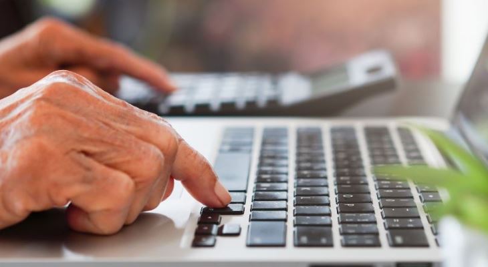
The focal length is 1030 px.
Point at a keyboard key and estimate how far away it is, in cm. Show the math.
Pixel: (407, 237)
Opposite edges: (386, 235), (426, 239)
Apparent size = √((426 - 386)² + (239 - 235)²) = 40 px
True size ≈ 1.7 cm
Depth = focal length · true size / apparent size = 1030 · 1.7 / 40 = 43.8 cm
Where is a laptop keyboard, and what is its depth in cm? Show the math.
Pixel: (319, 189)
Opposite edges: (222, 183), (437, 193)
Apparent size = √((437 - 222)² + (193 - 183)²) = 215 px
True size ≈ 10.1 cm
Depth = focal length · true size / apparent size = 1030 · 10.1 / 215 = 48.4 cm
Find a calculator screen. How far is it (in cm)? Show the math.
Pixel: (329, 79)
Opposite edges: (311, 84), (347, 73)
Apparent size = √((347 - 311)² + (84 - 73)²) = 38 px
True size ≈ 2.4 cm
Depth = focal length · true size / apparent size = 1030 · 2.4 / 38 = 65.1 cm
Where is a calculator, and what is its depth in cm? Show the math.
Pixel: (269, 90)
Opposite edges: (121, 98), (396, 78)
Apparent size = √((396 - 121)² + (98 - 78)²) = 276 px
True size ≈ 17.1 cm
Depth = focal length · true size / apparent size = 1030 · 17.1 / 276 = 63.8 cm
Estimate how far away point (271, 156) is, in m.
0.540
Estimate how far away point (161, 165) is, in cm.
45.4
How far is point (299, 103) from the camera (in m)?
0.619
